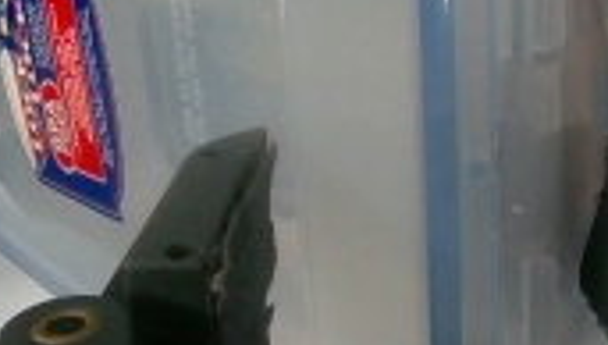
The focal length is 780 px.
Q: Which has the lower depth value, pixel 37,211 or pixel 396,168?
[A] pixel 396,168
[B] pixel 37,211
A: A
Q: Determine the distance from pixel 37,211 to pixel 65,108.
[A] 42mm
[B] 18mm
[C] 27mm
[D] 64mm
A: A
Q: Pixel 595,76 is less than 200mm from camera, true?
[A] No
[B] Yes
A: B
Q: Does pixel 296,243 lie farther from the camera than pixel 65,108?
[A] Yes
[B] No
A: B
